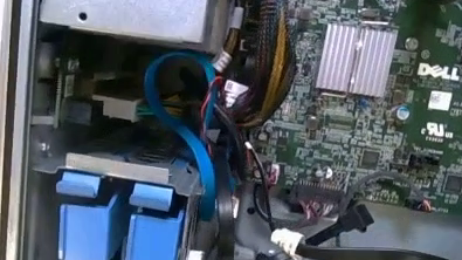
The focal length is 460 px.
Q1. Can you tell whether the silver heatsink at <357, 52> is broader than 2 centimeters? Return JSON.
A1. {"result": true}

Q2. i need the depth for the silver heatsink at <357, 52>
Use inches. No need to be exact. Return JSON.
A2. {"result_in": 11}

